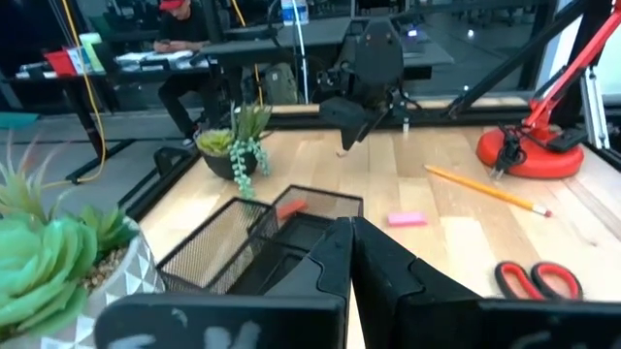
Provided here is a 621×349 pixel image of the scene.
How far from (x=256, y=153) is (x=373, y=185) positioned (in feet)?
0.640

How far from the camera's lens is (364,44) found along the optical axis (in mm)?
396

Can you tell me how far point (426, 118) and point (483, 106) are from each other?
0.147 meters

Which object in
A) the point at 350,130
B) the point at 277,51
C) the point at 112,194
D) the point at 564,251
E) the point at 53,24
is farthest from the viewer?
the point at 53,24

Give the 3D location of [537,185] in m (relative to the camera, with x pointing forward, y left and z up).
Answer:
(0.452, -0.325, -0.011)

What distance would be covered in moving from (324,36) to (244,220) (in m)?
0.832

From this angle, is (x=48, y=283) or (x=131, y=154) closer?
(x=48, y=283)

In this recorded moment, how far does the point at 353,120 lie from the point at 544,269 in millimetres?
285

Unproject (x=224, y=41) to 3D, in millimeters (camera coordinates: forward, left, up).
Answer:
(1037, 295, 453)

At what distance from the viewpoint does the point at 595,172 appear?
1.546 ft

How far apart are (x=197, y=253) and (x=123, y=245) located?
2.37 inches

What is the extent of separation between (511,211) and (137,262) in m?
0.429

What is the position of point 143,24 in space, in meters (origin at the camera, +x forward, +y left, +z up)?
(3.247, 1.777, 1.599)

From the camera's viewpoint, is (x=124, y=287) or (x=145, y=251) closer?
(x=124, y=287)

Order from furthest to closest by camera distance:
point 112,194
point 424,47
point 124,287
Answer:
point 112,194 > point 424,47 > point 124,287

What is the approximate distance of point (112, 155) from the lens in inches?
102.86

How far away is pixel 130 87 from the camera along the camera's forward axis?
3.510m

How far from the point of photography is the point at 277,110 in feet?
2.666

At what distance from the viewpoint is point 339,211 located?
401mm

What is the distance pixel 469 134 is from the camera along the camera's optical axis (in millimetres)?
613

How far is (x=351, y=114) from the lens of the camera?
45.2 centimetres

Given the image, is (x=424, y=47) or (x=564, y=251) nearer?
(x=564, y=251)

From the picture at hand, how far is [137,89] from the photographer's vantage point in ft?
11.526
